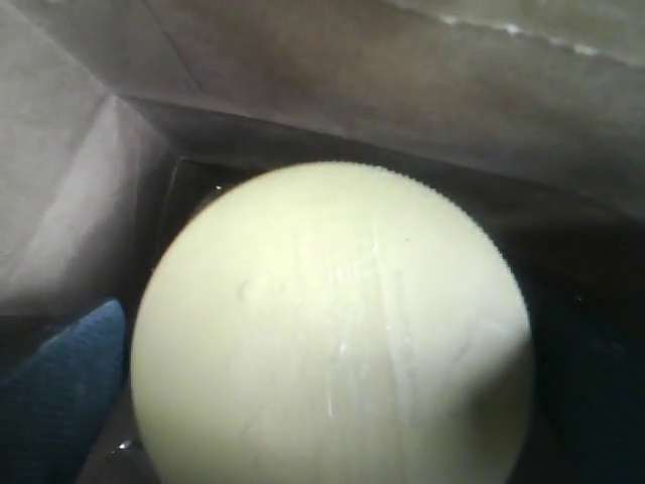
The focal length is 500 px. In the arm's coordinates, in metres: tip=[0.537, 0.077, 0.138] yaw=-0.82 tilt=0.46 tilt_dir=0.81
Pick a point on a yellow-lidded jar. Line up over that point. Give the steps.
Yellow-lidded jar: pixel (333, 334)
Spot straight below the gripper: (327, 361)
Error right in the picture: about 0.000 m
Error up in the picture: about 0.013 m
Picture right, in the arm's axes = (cos(yaw), sin(yaw)) = (cos(-0.82), sin(-0.82)) = (0.682, -0.731)
Picture up, in the arm's axes = (-sin(yaw), cos(yaw)) = (0.731, 0.682)
Move = error right * picture right + error up * picture up = 0.000 * (0.682, -0.731) + 0.013 * (0.731, 0.682) = (0.010, 0.009) m
Target = tip + move = (0.537, 0.077) + (0.010, 0.009) = (0.547, 0.086) m
Length of the move = sqrt(0.010^2 + 0.009^2) = 0.013 m
Lined up already (within 0.02 m)? 0.013 < 0.02, so yes
